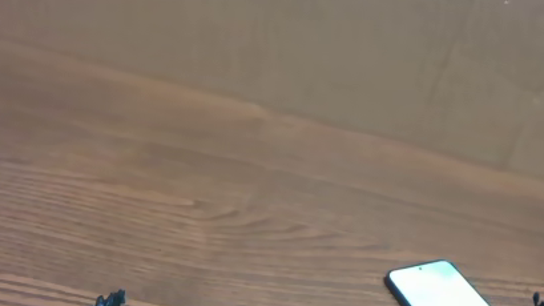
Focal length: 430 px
Report the point-to-point distance between the spot at pixel (522, 25) and the spot at pixel (112, 174). [cm]
52.3cm
Hey, which is nearer the camera, the spot at pixel (530, 87) or the spot at pixel (353, 304)?
The spot at pixel (353, 304)
Measure how far the spot at pixel (468, 36) and the spot at pixel (530, 87) are from each other. [cm]
11.8cm
